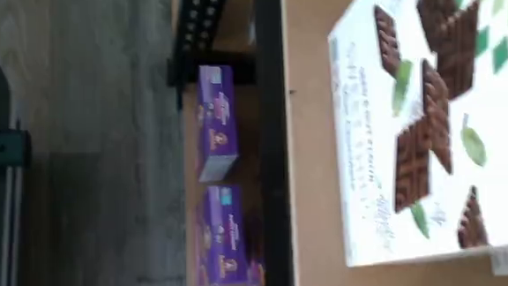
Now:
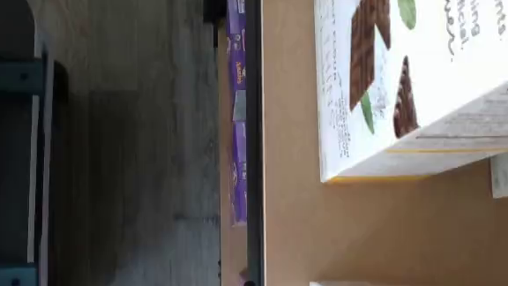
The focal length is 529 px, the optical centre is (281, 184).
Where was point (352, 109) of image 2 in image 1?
[397, 212]
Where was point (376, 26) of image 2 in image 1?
[431, 152]
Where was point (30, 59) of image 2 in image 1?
[6, 130]
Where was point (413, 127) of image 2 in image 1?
[482, 244]
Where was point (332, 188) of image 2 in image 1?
[357, 272]
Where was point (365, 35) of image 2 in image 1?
[417, 155]
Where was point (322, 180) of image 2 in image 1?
[349, 265]
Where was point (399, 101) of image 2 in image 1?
[464, 219]
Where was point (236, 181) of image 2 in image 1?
[210, 244]
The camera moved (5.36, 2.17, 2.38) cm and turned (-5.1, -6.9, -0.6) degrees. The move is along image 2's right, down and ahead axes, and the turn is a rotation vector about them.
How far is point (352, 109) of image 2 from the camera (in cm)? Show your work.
Same point in image 1: (397, 212)
Lens distortion: small
Without the rotation = (397, 212) rotated by (5.1, 6.9, 0.6) degrees = (466, 167)
Parallax in x = 466 - 352 = 114 px
Pixels from centre = 466 - 281 = 185 px
Depth = (focal length * move right - pixels from centre * move ahead) / parallax = (529 * 5.36 - 185 * 2.38) / 114 = (2835.44 - 440.3) / 114 = 2395.14 / 114 = 21.0 cm
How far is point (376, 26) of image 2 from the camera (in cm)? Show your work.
Same point in image 1: (431, 152)
Lens distortion: small
Without the rotation = (431, 152) rotated by (5.1, 6.9, 0.6) degrees = (505, 104)
Parallax in x = 505 - 376 = 129 px
Pixels from centre = 505 - 281 = 224 px
Depth = (focal length * move right - pixels from centre * move ahead) / parallax = (529 * 5.36 - 224 * 2.38) / 129 = (2835.44 - 533.12) / 129 = 2302.32 / 129 = 17.8 cm
